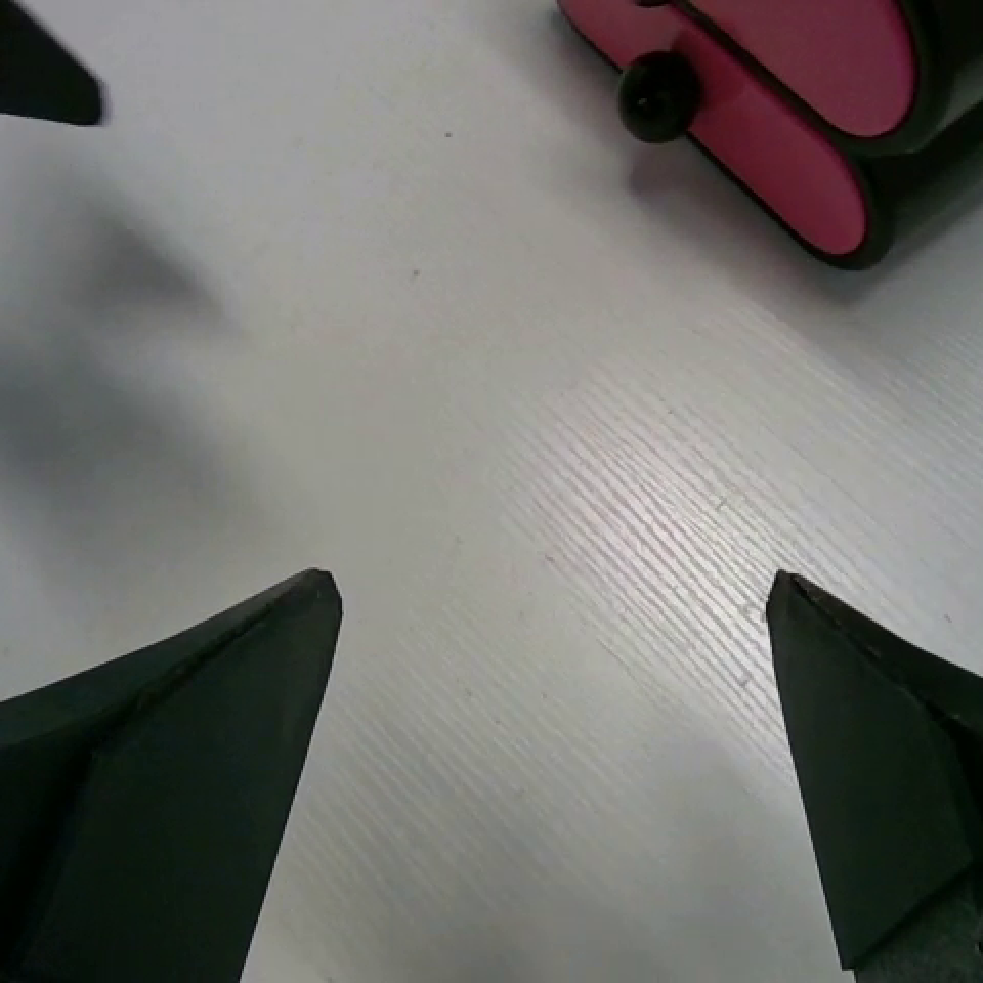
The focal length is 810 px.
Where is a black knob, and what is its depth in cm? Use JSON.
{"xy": [660, 82], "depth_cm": 27.5}
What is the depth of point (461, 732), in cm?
26.3
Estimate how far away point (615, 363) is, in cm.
29.6
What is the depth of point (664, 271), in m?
0.305
